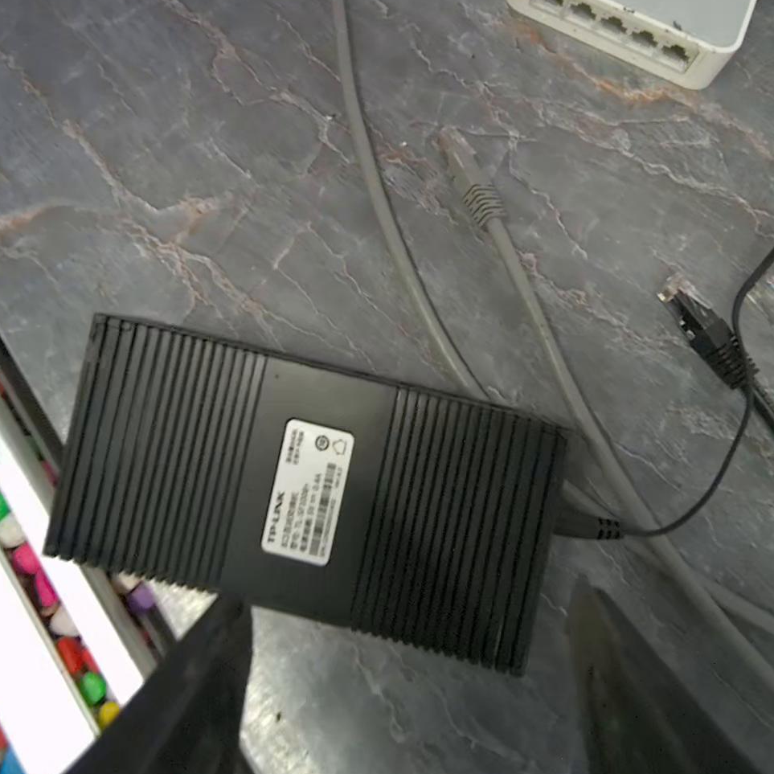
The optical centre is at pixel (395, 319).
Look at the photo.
<question>Write the position of the black plug relative to the camera as x, y, z, in cm, using the axes x right, y down, z forward.</question>
<answer>(10.9, 0.6, 20.3)</answer>
<question>What would the coordinates of the black ribbed switch be in the camera's reference frame (x right, y down, z forward), in cm?</question>
<answer>(-3.1, 5.1, 16.3)</answer>
